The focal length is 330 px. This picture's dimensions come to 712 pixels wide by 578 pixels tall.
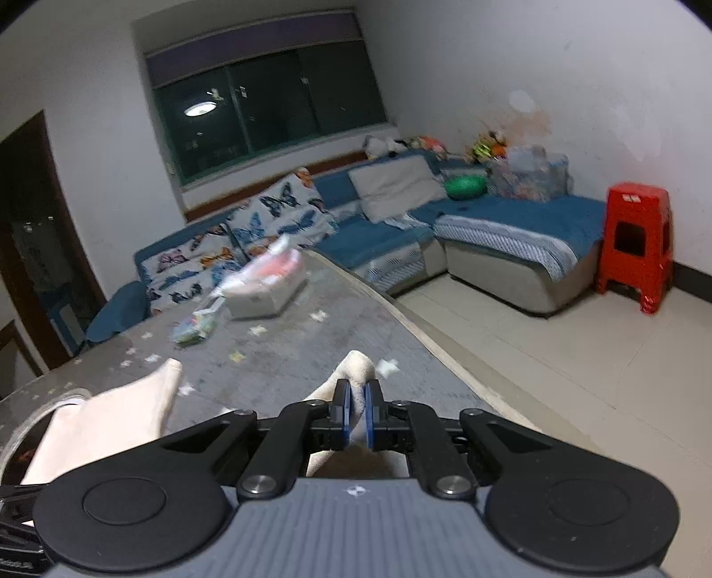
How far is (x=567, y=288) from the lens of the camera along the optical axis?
1234 millimetres

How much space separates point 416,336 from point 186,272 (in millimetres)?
1818

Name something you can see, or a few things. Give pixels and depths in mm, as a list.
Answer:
- grey starred tabletop (312,351): 356 mm
- red stool (637,245): 1038 mm
- colourful packet (196,329): 461 mm
- blue sofa (512,214): 1487 mm
- white box (265,298): 454 mm

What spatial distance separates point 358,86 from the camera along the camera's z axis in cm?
272.6

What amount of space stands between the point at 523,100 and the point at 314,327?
2.026m

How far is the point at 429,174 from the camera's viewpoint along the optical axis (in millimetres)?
2239

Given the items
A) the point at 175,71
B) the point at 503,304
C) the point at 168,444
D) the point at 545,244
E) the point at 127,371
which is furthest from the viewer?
the point at 175,71

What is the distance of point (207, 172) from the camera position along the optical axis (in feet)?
8.132

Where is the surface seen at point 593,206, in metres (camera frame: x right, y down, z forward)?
(1.235, -0.524, 1.337)

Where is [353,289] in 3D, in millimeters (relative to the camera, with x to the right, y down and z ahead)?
(-5, -25, 470)

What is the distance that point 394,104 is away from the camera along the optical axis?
8.944 ft

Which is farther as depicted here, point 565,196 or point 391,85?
point 391,85

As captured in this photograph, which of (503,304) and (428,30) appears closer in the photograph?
(503,304)

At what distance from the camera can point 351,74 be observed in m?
2.648

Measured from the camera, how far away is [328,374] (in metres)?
0.315

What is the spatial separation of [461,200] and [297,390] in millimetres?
1920

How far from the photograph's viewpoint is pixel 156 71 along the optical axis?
1892mm

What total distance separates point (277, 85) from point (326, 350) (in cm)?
303.2
